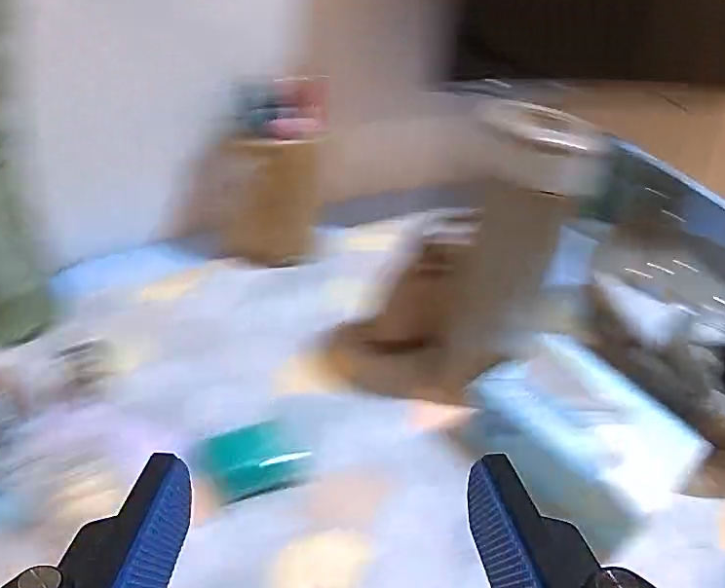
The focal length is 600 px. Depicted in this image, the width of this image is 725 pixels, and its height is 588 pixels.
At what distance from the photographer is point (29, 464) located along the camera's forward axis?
337 mm

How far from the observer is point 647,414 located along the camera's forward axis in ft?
1.213

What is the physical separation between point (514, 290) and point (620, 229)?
0.356 meters

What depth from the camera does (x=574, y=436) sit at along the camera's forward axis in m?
0.342

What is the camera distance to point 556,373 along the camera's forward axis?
0.390m

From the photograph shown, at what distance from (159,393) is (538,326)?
26.6cm

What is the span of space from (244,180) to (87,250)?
0.166 meters

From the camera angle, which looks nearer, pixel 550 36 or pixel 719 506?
pixel 719 506

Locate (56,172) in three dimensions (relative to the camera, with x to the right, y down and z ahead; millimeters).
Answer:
(-258, -105, 454)

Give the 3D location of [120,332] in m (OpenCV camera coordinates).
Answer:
(-0.192, 0.030, 0.449)

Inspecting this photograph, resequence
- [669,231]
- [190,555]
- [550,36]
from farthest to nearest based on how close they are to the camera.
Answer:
[669,231] > [550,36] > [190,555]

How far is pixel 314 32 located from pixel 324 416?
339 mm

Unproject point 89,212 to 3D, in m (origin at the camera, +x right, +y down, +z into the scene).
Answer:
(-0.243, -0.074, 0.493)

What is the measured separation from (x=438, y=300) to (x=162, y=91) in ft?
0.942

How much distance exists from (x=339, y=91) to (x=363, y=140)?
6.8 centimetres

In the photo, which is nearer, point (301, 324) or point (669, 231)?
point (301, 324)

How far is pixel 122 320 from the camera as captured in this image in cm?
46.1

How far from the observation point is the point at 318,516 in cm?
34.8

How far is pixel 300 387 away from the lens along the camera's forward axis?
42.8cm

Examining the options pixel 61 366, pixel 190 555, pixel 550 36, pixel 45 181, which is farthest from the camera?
pixel 550 36

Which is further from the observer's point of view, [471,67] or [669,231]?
[669,231]

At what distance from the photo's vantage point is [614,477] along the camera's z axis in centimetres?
31.8

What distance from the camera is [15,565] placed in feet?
0.931
